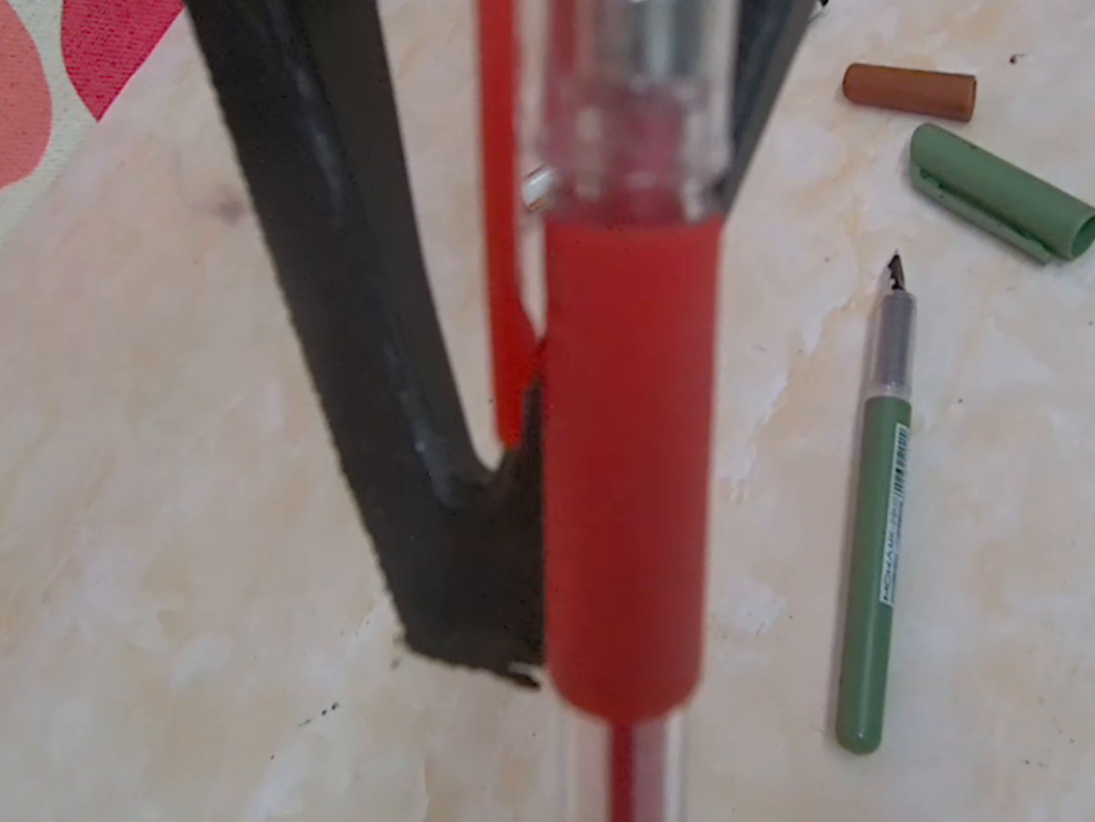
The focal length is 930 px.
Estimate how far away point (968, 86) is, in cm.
27.4
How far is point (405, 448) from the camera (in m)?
0.08
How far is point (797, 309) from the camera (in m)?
0.28
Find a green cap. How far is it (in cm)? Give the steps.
Position in the image: (973, 185)
Opposite edges: (910, 151), (1089, 246)
Span in the image = sqrt((1089 - 910)^2 + (246 - 151)^2) = 203 px
Physical span: about 5.6 cm
Depth = focal length * physical span / span in the image = 930 * 5.6 / 203 = 25.7 cm
